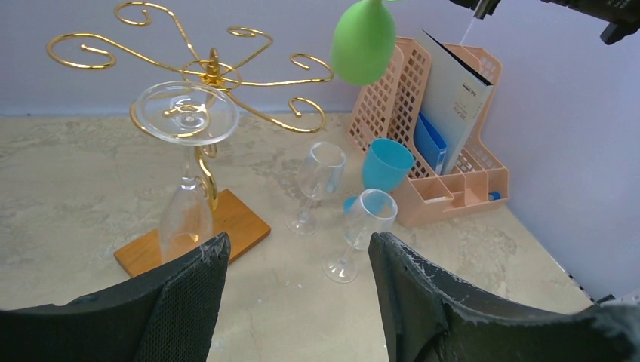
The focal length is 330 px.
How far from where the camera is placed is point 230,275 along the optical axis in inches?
20.40

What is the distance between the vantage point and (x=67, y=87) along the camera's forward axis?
0.639 m

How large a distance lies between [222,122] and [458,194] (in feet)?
2.093

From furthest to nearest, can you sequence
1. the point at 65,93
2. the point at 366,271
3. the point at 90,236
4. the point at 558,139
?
the point at 558,139 → the point at 65,93 → the point at 366,271 → the point at 90,236

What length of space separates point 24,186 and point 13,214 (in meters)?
0.057

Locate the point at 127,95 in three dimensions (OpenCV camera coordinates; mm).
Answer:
(-427, -193, 698)

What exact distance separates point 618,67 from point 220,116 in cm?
82.8

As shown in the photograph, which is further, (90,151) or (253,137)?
(253,137)

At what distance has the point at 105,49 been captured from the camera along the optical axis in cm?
61.7

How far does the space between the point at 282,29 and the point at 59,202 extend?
55.0 centimetres

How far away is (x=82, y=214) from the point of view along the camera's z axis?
20.32 inches

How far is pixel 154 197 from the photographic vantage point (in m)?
0.576

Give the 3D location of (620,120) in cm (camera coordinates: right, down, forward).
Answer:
(61.7, -13.3, 67.0)

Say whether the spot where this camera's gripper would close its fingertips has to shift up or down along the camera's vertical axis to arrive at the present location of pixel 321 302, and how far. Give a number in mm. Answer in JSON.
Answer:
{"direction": "down", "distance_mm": 170}

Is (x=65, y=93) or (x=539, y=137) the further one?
(x=539, y=137)

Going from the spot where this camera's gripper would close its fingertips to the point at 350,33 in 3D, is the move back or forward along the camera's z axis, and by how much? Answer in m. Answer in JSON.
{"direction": "forward", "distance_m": 0.226}

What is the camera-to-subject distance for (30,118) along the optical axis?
24.38 inches

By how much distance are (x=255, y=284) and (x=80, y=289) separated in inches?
9.43

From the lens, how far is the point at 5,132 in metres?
0.581

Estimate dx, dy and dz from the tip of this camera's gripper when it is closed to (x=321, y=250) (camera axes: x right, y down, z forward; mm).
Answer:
(2, 97, 453)

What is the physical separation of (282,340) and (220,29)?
613mm

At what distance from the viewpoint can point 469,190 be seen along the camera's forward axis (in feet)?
2.570

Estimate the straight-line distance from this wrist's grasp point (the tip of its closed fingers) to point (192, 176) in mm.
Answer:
173

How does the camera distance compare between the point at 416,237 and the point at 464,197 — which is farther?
the point at 464,197

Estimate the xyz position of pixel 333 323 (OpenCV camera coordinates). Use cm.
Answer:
(1.3, 22.2, 51.3)

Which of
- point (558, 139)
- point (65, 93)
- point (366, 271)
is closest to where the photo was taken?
point (366, 271)

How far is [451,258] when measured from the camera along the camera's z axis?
0.679 meters
